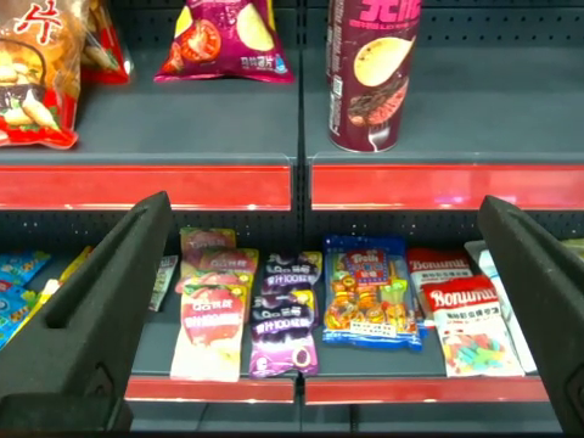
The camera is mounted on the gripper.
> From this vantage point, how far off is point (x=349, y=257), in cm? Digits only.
75.1
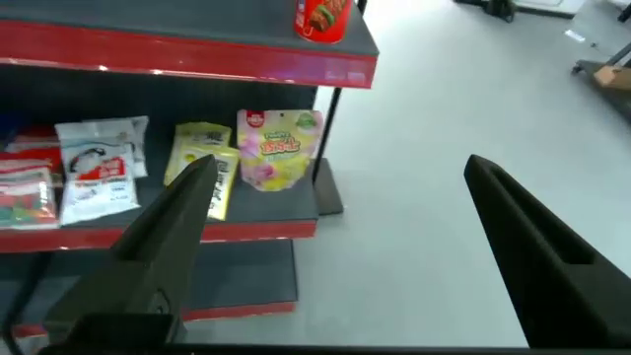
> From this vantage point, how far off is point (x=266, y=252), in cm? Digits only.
110.4
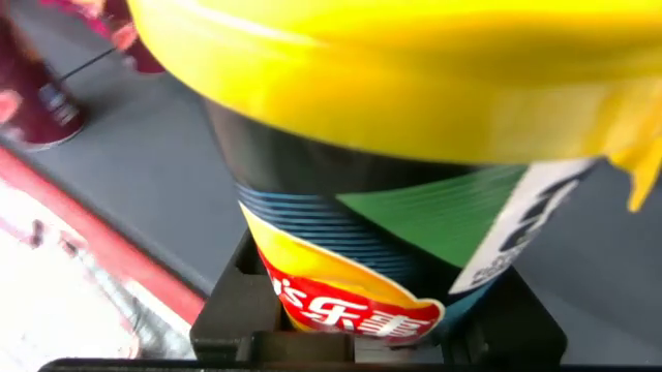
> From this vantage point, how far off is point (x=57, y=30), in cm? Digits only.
45.4
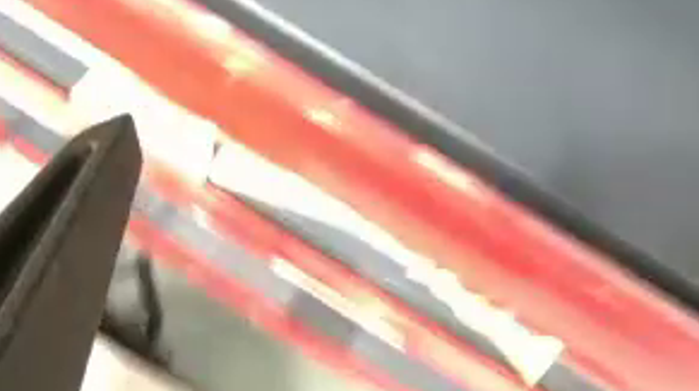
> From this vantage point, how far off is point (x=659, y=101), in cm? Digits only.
23.2
